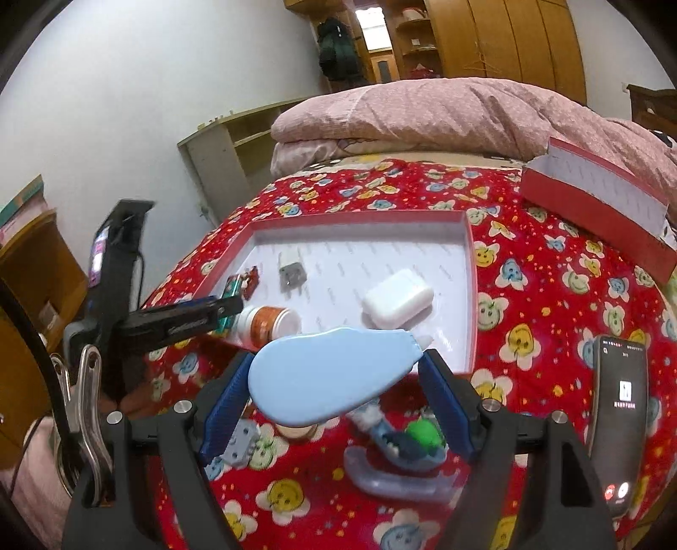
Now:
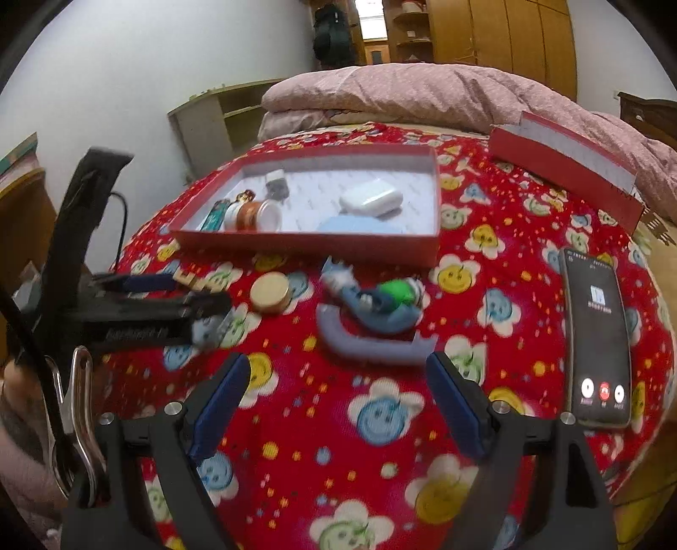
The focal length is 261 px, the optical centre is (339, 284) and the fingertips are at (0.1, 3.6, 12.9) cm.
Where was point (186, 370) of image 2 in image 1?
[221, 483]
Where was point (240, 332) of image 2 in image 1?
[269, 456]
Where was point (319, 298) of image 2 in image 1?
[345, 428]
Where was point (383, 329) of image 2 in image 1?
[407, 468]
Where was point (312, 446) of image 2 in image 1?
out of view
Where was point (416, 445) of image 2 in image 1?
out of view
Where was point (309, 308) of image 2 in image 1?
[335, 437]
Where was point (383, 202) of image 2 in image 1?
[413, 306]
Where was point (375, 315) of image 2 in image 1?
[401, 459]
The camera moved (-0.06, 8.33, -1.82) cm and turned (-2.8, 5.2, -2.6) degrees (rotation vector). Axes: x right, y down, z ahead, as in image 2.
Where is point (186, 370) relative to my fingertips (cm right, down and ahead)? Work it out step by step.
Same point in image 1: (221, 483)
Lens distortion: too large to triangulate
Estimated depth ≈ 16.4 cm
Right of the camera ≈ -11.4 cm
Down from the camera ≈ 6.5 cm
Offset = (right, down, depth) − fingertips = (-11.4, 6.5, 16.4) − (0.1, 3.6, 12.9) = (-11.5, 2.9, 3.5) cm
Between the fingers? no
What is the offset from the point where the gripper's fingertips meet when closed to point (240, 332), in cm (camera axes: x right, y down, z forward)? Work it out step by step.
Same point in image 1: (269, 456)
Lens distortion: too large to triangulate
Estimated depth ≈ 17.9 cm
Right of the camera ≈ -7.2 cm
Down from the camera ≈ 3.5 cm
Offset = (right, down, depth) − fingertips = (-7.2, 3.5, 17.9) − (0.1, 3.6, 12.9) = (-7.3, -0.1, 5.0) cm
Between the fingers? no
